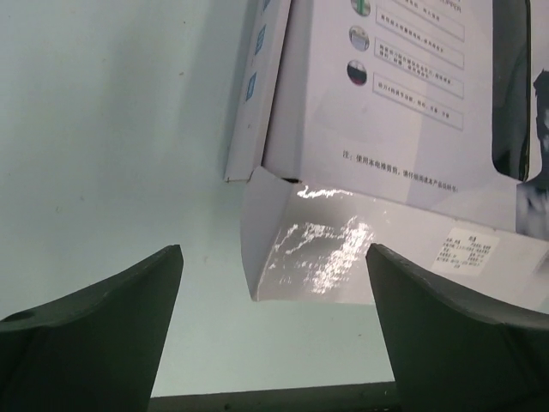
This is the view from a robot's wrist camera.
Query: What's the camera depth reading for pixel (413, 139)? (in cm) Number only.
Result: 20
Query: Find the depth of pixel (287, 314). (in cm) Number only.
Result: 25
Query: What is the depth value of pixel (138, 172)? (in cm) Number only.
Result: 21
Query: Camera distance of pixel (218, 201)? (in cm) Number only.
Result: 23
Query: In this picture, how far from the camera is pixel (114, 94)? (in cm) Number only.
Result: 20
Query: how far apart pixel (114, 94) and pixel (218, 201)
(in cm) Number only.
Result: 9
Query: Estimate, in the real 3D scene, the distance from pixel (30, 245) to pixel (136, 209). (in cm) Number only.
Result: 6
